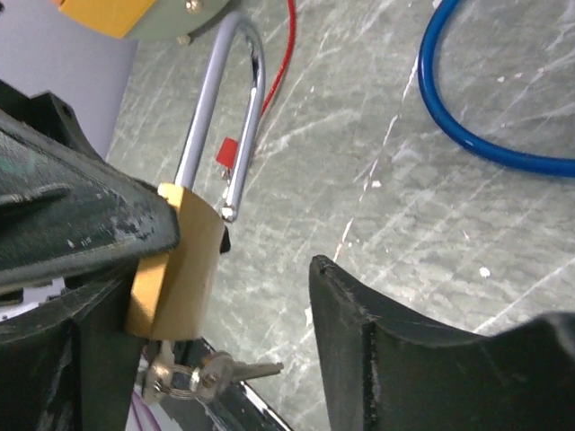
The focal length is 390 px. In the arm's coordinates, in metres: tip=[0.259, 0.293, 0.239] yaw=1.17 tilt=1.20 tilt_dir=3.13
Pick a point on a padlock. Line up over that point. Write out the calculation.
Padlock: at (178, 260)
Spot straight below the gripper: (232, 262)
Gap right in the image ~ 0.012 m, ignoring height (the point only appears left of the landing spot because of the viewpoint)
Gap up in the image ~ -0.002 m
Image right, in the arm's axes = (cos(yaw), sin(yaw)) = (cos(1.17), sin(1.17)) = (0.390, 0.921)
Image up, in the arm's axes = (-sin(yaw), cos(yaw)) = (-0.921, 0.390)
Move = gap right * image right + gap up * image up = 0.012 * (0.390, 0.921) + (-0.002) * (-0.921, 0.390) = (0.007, 0.010) m
New position = tip + move = (0.259, 0.293) + (0.007, 0.010) = (0.266, 0.303) m
Length of the move = sqrt(0.007**2 + 0.010**2) = 0.012 m
Lined up to begin with (within 0.02 m)? 0.012 < 0.02, so yes
